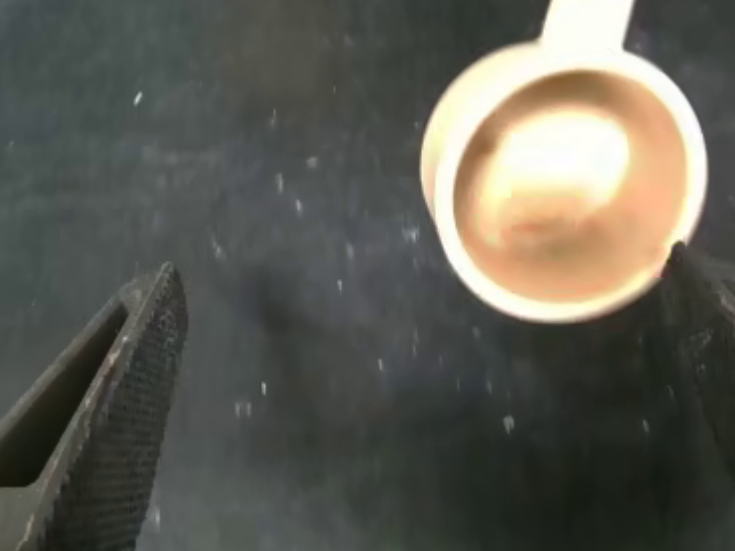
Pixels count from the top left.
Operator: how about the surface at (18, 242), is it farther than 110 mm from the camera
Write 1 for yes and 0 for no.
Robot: 1
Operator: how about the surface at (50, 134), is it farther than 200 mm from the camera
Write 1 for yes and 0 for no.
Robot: 0
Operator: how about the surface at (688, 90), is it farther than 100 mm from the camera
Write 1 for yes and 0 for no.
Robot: 1
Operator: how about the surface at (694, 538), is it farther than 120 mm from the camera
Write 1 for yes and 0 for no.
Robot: 1
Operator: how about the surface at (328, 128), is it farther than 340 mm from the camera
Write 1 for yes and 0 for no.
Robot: 0
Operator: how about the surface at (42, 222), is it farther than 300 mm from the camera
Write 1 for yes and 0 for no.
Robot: 0
